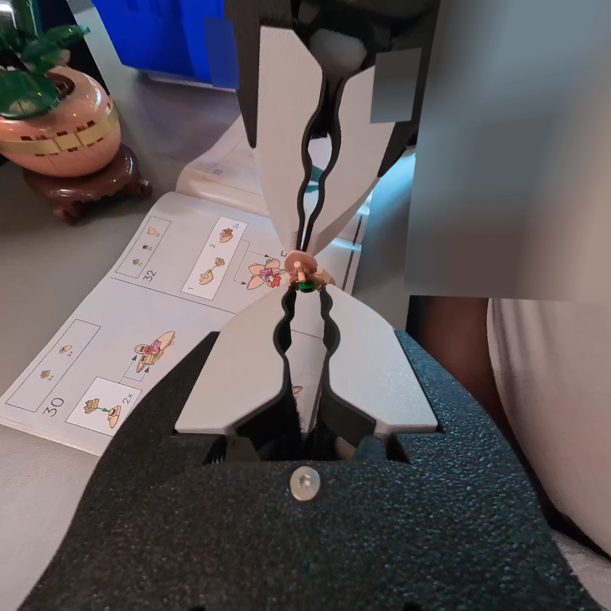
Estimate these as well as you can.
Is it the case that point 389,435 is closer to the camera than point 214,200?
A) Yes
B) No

A

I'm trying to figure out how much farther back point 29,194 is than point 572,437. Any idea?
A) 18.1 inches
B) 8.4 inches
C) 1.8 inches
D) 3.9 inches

D

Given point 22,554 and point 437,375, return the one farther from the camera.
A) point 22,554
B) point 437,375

A

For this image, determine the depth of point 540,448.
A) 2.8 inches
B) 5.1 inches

B

